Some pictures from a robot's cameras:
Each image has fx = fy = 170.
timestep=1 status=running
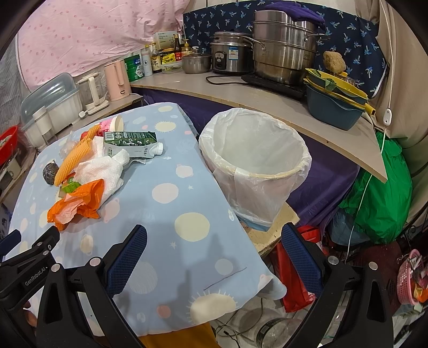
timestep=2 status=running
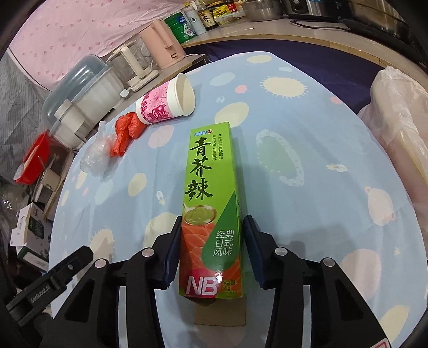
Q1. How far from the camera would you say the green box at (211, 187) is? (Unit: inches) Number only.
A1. 4.6

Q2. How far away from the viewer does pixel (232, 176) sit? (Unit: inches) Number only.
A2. 4.6

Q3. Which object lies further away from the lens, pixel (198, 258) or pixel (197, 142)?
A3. pixel (197, 142)

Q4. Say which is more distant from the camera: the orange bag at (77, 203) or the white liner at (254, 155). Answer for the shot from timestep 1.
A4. white liner

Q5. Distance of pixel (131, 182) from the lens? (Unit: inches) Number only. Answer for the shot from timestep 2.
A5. 8.0

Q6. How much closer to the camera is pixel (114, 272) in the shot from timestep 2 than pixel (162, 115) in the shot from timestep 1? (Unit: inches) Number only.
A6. 16.8

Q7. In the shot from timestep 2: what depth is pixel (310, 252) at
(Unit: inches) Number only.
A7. 3.8

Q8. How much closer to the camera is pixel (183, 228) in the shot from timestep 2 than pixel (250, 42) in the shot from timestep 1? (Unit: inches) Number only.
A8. 15.2

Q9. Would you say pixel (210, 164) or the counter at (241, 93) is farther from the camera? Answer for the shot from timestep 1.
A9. counter at (241, 93)

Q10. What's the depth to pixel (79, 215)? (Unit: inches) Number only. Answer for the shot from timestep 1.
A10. 9.5

